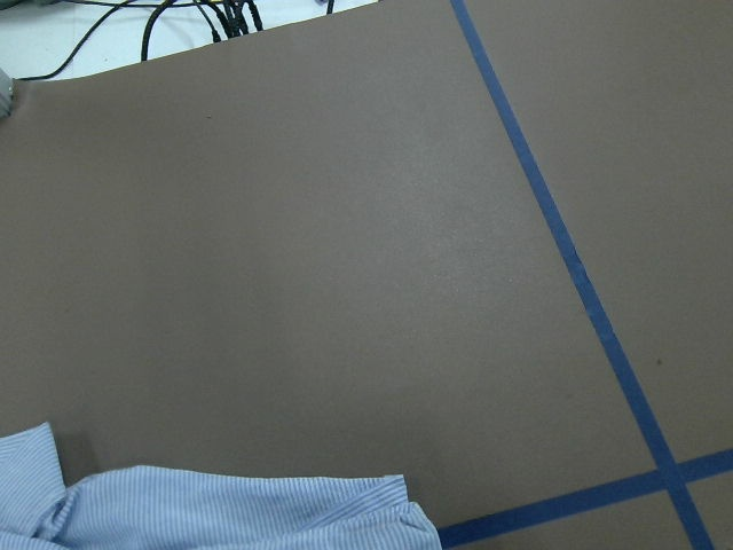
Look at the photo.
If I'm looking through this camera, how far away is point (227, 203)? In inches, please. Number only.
14.7
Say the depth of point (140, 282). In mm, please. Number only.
352
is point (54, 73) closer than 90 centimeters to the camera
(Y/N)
Y
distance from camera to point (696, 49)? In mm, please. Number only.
390
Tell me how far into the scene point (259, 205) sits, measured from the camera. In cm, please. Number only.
36.9
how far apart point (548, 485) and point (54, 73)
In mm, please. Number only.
649
